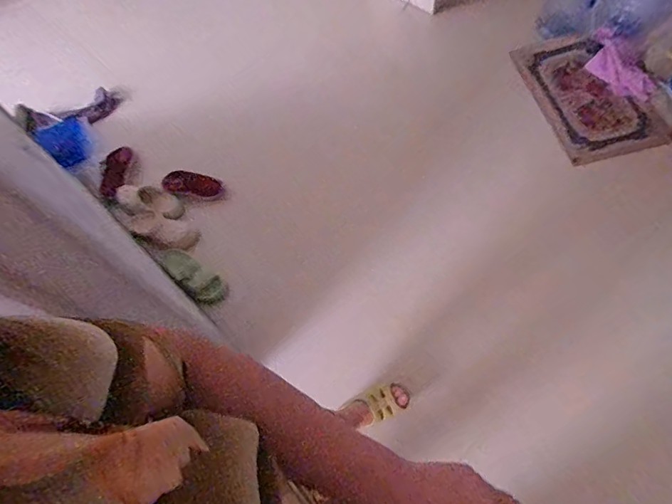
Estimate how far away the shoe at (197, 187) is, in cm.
159.0
